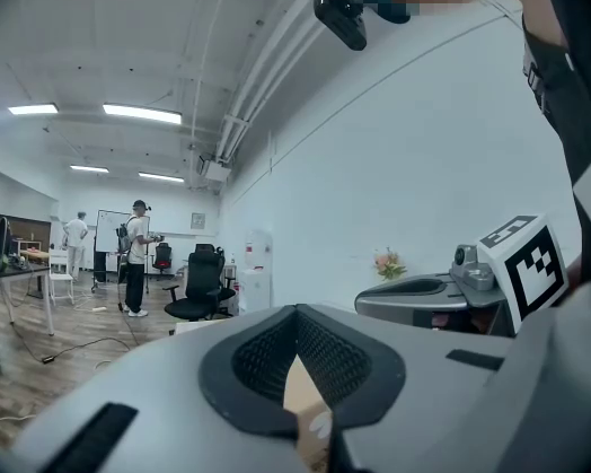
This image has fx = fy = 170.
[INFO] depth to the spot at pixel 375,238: 0.9 m.
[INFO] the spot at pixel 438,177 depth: 0.6 m.
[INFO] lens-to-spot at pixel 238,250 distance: 3.1 m.
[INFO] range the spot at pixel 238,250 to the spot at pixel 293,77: 2.9 m.
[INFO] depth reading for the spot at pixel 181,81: 1.7 m.
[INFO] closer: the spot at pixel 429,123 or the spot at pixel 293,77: The spot at pixel 429,123.
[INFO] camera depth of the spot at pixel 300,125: 1.6 m.
